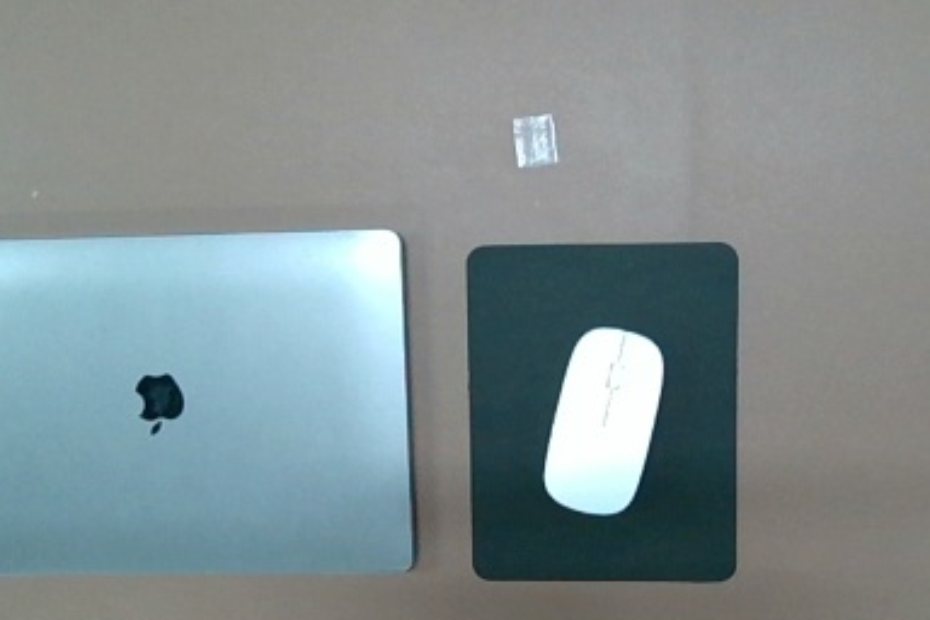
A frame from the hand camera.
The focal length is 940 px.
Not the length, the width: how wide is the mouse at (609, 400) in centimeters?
5.8 centimetres
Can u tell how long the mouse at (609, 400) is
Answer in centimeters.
11.3 centimetres
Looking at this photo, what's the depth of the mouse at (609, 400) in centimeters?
55.7 centimetres
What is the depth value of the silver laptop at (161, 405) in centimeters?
58.2 centimetres
